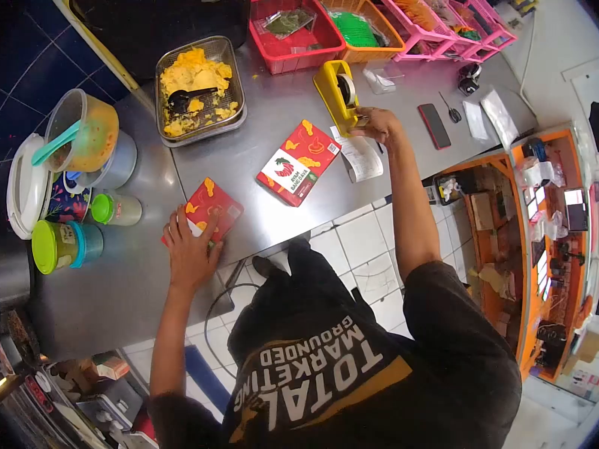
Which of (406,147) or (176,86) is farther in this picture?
(176,86)

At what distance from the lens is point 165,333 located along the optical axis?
34.5cm

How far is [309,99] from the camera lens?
59.3cm

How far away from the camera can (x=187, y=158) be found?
52.4 centimetres

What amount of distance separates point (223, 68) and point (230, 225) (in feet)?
1.29

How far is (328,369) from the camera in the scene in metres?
0.28

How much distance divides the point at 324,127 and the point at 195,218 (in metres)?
0.42

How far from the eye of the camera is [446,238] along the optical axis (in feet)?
5.17

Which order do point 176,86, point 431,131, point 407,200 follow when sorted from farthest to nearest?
point 431,131, point 176,86, point 407,200

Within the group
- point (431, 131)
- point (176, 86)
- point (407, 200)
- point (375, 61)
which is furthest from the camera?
point (431, 131)

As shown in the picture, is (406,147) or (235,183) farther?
(235,183)

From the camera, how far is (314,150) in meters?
0.48

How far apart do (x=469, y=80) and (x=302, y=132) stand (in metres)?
0.74

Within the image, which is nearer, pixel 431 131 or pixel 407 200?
pixel 407 200

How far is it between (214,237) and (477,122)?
972mm

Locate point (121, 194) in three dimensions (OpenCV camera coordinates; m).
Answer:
(-0.467, -0.078, 0.469)

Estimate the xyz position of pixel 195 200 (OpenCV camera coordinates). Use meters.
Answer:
(-0.220, -0.052, 0.456)

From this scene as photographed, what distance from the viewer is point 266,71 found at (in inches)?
21.68

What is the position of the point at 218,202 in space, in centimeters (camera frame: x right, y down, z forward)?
(-17.0, -4.6, 46.3)

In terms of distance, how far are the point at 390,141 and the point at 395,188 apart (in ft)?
0.32

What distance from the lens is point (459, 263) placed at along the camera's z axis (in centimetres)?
150.6

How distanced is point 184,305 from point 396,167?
48.0cm

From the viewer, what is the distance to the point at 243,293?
141.4cm
